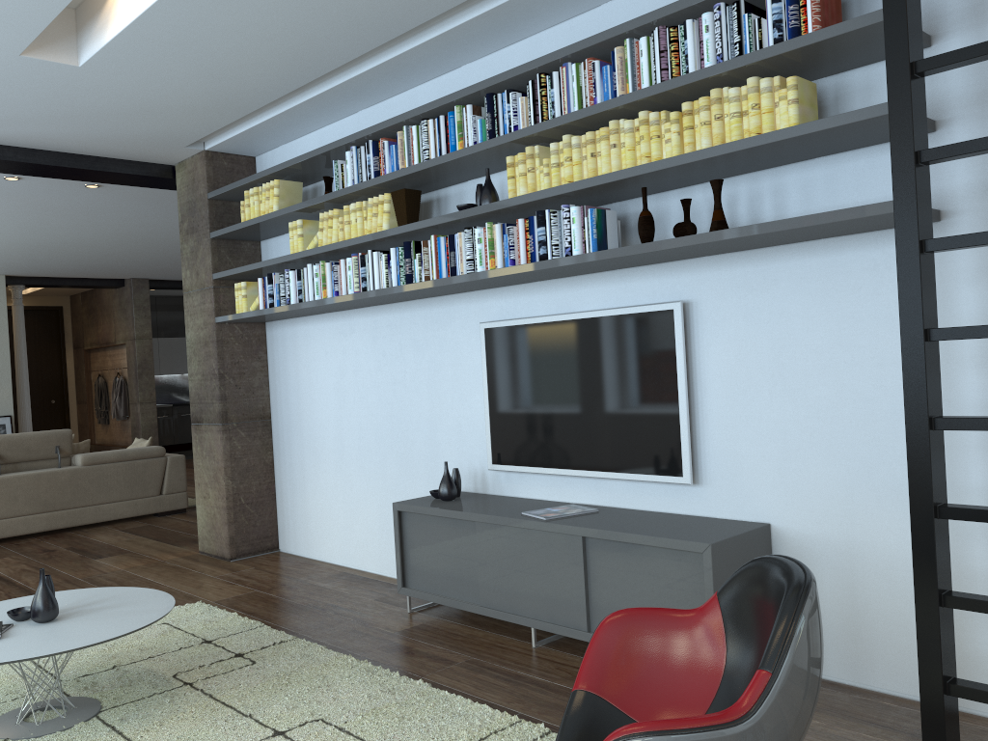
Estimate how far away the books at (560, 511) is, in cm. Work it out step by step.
Endpoints: (522, 513), (598, 510)
Physical size: about 36.6 cm
Size in the image = sqrt((598 - 522)^2 + (513 - 510)^2) = 76 px
Focal length: about 860 px
Depth = focal length * physical size / size in the image = 860 * 36.6 / 76 = 414.2 cm
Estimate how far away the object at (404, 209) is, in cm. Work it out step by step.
Endpoints: (405, 188), (405, 224)
Physical size: about 20.0 cm
Size in the image = 224 - 188 = 36 px
Depth = focal length * physical size / size in the image = 860 * 20.0 / 36 = 477.8 cm
